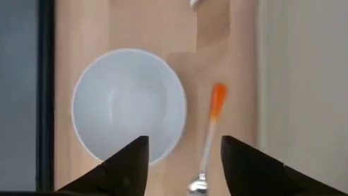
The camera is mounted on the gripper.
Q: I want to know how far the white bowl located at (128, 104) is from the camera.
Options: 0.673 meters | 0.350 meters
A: 0.350 meters
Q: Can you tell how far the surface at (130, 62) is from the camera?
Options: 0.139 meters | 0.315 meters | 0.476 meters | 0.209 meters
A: 0.315 meters
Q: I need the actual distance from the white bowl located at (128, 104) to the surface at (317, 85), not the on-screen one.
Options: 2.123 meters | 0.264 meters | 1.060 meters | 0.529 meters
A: 0.264 meters
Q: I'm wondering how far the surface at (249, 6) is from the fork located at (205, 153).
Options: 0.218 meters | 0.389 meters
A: 0.218 meters
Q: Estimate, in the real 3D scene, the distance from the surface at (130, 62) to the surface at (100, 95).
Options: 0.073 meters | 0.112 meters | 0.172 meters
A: 0.073 meters
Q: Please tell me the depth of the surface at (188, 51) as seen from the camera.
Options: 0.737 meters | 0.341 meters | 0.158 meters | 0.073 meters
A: 0.341 meters
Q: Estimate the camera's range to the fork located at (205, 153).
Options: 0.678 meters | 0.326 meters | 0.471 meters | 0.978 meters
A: 0.326 meters
